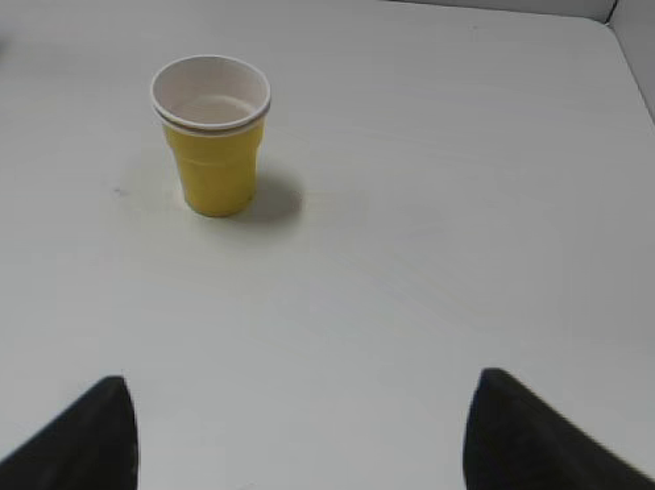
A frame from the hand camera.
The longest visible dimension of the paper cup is 9.8 cm.
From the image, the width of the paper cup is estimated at 5.5 cm.
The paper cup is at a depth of 41.6 cm.
